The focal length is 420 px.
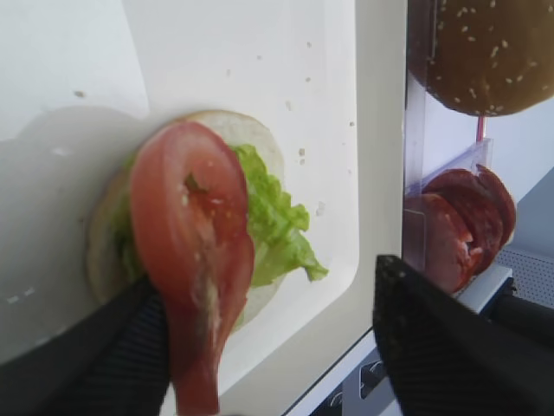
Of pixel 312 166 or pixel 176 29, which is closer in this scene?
pixel 176 29

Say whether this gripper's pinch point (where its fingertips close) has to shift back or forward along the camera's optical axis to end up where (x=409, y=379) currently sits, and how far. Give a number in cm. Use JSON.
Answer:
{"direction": "back", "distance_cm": 2.6}

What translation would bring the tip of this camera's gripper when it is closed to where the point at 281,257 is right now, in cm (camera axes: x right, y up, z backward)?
(0.0, 0.2, -3.5)

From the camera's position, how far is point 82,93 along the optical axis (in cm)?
12.7

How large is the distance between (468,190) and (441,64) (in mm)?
90

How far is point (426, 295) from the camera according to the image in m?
0.091

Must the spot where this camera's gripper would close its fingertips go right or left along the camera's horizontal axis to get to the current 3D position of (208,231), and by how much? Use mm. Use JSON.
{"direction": "left", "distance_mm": 19}

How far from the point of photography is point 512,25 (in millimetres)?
190

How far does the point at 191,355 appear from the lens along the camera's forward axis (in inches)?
4.23

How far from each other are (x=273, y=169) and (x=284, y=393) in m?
0.110

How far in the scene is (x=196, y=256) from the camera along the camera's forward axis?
104 mm

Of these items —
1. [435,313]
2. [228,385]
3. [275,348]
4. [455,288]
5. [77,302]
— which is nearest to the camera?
[435,313]

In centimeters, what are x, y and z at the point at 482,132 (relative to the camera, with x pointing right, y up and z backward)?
(17.9, 4.9, -37.4)

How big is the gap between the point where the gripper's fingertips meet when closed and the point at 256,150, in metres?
0.056

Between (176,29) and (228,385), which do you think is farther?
(228,385)

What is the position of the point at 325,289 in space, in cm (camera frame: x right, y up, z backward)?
(2.7, -5.8, -24.4)

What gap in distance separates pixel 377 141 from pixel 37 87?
0.165 meters

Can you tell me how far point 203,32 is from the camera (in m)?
0.152

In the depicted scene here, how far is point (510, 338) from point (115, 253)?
10.5 cm

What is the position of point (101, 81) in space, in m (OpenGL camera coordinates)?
(-0.054, 0.033, -0.130)

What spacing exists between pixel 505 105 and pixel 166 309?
0.188 metres

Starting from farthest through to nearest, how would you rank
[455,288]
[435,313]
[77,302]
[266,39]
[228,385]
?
[455,288] > [228,385] > [266,39] > [77,302] > [435,313]

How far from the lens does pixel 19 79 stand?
115mm

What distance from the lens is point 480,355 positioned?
6.8 cm

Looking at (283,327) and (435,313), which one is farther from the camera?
(283,327)

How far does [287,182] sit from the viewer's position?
201 mm

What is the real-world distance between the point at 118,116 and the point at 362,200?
0.505 feet
